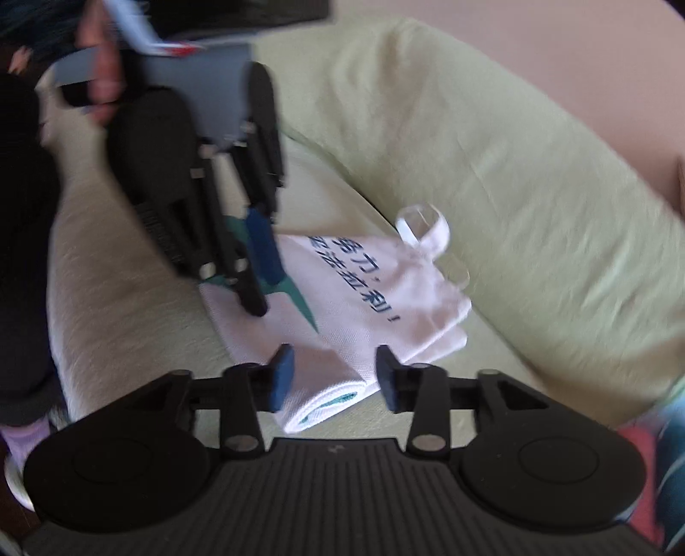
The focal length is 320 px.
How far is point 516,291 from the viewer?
542 millimetres

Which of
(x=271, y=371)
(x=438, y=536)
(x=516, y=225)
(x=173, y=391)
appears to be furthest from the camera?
(x=516, y=225)

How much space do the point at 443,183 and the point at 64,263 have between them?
0.618 meters

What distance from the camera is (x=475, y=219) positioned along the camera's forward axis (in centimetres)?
57.2

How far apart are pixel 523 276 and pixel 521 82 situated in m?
0.402

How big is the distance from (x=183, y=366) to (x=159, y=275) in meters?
0.083

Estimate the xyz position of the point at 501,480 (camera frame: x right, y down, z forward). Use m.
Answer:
(0.027, 0.034, 0.039)

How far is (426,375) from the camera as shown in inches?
3.30

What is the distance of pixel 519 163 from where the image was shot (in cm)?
50.8

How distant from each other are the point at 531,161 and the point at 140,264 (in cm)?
63.0

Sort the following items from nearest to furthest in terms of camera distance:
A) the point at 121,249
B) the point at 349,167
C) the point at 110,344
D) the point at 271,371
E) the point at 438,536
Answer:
the point at 438,536
the point at 271,371
the point at 110,344
the point at 121,249
the point at 349,167

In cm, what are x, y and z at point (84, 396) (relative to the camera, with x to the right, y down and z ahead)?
(-15.1, 7.4, 13.9)

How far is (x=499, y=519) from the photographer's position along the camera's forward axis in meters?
0.032

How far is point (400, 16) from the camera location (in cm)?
57.7

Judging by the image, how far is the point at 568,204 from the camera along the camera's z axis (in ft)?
1.531

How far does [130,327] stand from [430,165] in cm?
59.2

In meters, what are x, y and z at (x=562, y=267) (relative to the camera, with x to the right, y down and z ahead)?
(0.426, -0.012, 0.486)

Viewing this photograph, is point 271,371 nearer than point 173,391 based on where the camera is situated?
No

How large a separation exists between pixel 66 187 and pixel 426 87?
2.165 ft

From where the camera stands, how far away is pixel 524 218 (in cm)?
51.9

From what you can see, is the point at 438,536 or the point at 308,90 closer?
the point at 438,536

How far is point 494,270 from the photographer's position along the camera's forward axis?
563mm

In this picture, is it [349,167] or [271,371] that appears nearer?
[271,371]
